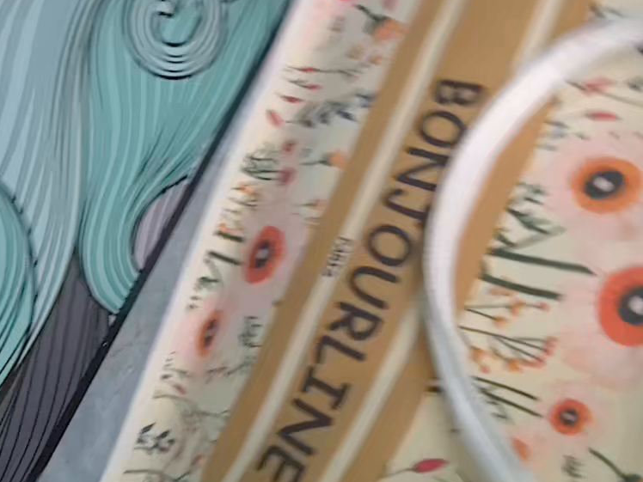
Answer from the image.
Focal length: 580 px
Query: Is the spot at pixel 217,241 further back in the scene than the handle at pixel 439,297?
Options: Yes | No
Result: Yes
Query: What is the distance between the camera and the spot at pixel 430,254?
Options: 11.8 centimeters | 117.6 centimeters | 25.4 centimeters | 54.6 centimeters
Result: 25.4 centimeters
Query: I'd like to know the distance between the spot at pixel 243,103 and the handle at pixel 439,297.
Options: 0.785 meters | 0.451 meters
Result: 0.451 meters
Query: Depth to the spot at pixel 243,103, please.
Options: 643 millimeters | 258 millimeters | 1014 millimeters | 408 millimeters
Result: 643 millimeters
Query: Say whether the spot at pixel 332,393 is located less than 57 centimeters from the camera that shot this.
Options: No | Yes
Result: Yes
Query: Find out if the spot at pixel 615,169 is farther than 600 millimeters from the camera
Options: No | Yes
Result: No
